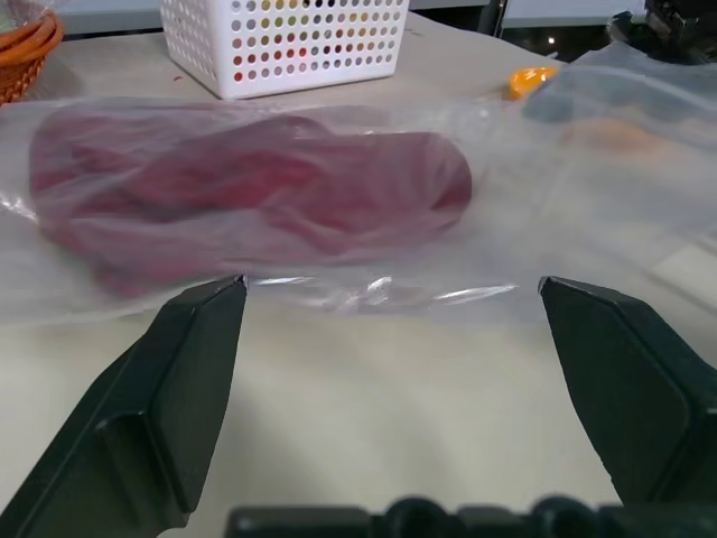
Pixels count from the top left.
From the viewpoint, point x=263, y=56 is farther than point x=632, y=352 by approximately 347 millimetres.
